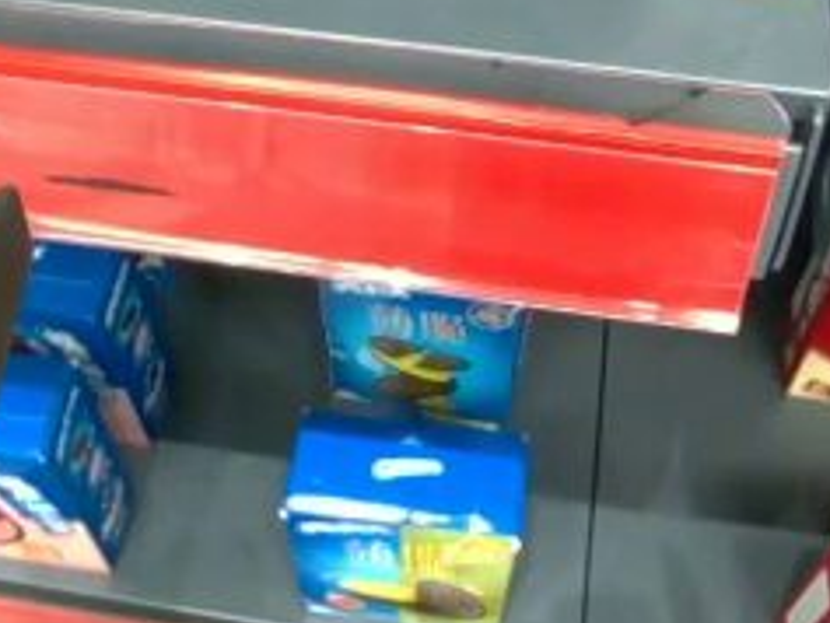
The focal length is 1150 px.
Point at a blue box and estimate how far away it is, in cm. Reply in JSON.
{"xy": [404, 509], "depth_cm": 47.0}
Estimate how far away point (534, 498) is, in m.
0.60
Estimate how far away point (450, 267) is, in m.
0.23
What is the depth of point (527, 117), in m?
0.21
